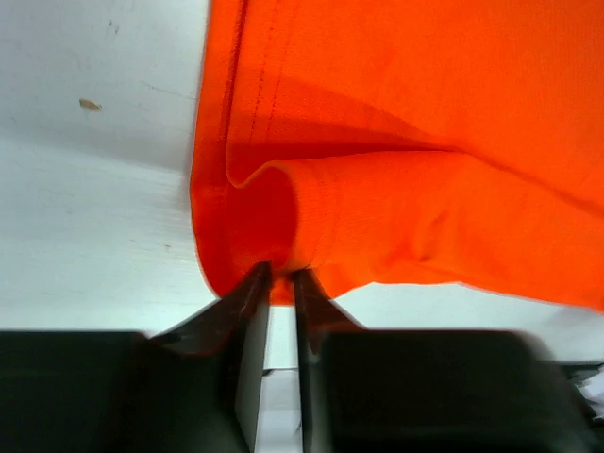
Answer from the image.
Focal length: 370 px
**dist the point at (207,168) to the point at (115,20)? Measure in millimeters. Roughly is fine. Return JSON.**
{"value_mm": 61}

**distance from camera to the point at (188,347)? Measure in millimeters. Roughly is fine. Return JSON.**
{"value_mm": 67}

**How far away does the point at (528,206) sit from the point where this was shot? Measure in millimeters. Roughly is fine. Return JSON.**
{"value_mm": 235}

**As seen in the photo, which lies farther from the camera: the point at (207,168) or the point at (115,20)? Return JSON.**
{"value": "point at (207,168)"}

